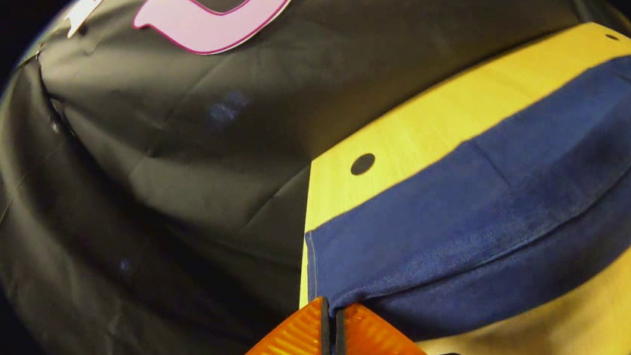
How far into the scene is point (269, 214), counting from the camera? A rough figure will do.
I'd estimate 77 centimetres.
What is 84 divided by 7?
84 divided by 7 is 12.
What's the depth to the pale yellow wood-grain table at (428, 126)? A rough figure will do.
It's 42 centimetres away.
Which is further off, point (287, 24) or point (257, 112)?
Point (257, 112) is the farther one.
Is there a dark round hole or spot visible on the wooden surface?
Yes, there is.
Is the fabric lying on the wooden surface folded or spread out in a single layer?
It is folded over on itself.
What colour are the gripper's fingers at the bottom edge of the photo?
Bright orange
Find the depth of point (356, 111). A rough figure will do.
Estimated at 55 centimetres.
